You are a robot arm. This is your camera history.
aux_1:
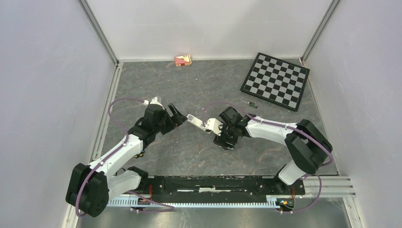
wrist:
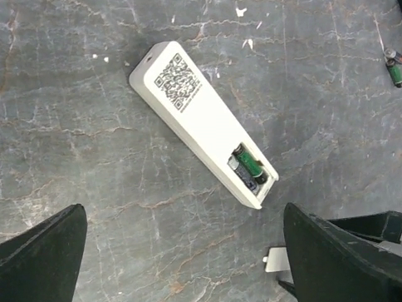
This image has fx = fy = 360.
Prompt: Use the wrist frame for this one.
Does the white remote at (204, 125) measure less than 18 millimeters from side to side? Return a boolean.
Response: False

